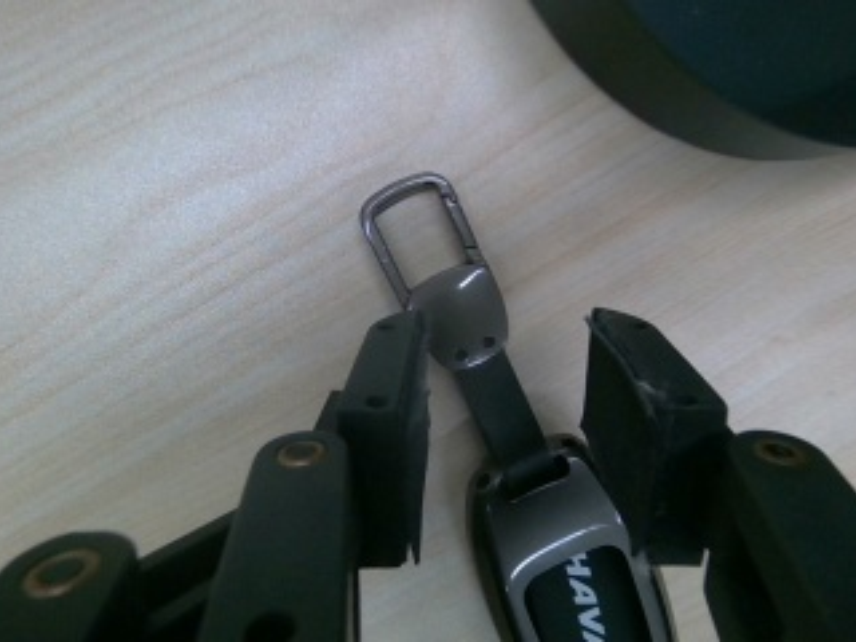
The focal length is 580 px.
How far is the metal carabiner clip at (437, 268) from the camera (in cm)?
12.6
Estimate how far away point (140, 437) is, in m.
0.126
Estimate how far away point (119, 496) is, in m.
0.128
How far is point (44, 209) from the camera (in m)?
0.116
